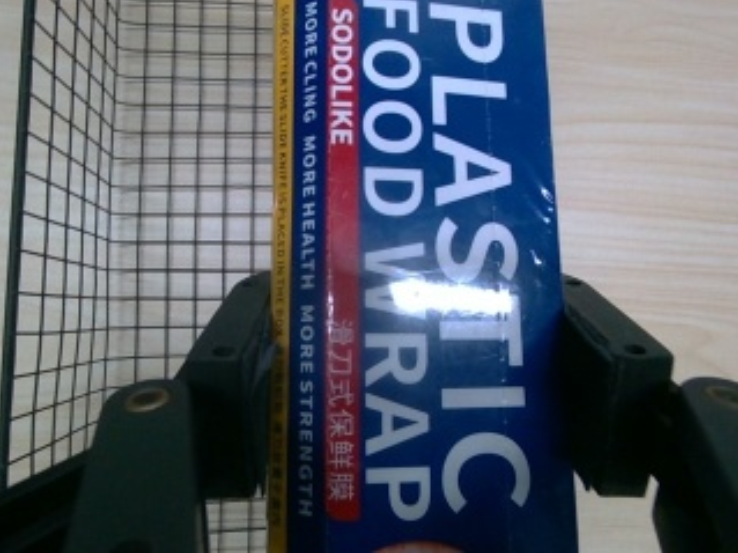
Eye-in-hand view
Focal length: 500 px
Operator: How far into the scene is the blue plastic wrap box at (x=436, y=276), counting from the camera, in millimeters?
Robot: 84mm
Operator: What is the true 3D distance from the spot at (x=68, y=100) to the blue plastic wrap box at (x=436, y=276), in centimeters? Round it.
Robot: 23cm
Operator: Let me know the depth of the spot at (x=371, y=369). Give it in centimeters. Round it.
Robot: 8cm
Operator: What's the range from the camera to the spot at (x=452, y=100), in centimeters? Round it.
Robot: 9cm
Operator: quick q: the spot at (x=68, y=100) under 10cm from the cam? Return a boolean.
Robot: false
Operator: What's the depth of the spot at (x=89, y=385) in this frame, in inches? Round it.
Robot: 8in
